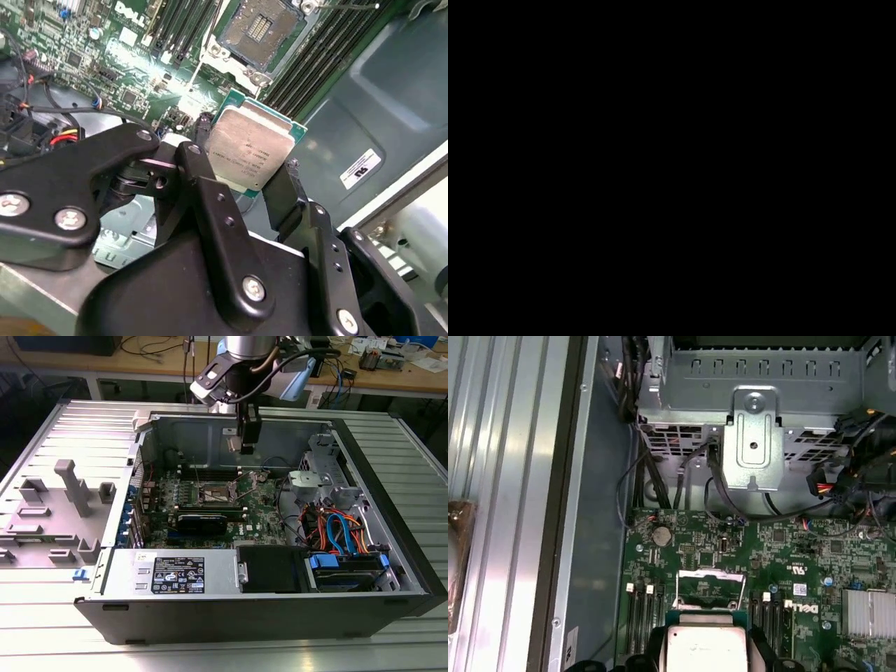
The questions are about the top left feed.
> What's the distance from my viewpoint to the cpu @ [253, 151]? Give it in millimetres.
It's roughly 147 mm from the lens.
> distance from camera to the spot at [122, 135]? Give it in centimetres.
That's 10.1 cm.
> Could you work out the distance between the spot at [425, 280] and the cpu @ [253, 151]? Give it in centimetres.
I'd say 35.2 cm.
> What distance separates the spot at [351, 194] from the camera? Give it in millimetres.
Its depth is about 187 mm.
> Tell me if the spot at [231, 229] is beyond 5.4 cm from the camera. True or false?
True.
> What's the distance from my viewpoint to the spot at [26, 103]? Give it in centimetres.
Estimated at 26.3 cm.
